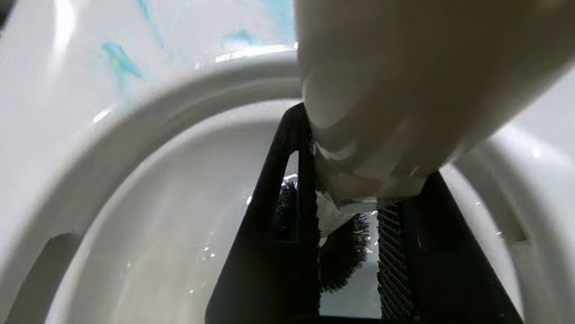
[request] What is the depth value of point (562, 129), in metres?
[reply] 0.209
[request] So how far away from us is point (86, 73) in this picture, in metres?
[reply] 0.217
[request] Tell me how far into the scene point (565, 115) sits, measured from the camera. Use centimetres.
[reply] 20.9
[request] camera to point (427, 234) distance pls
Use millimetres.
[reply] 85
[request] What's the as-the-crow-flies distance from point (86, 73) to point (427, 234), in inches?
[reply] 7.7
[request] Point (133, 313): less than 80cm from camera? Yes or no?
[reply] Yes.
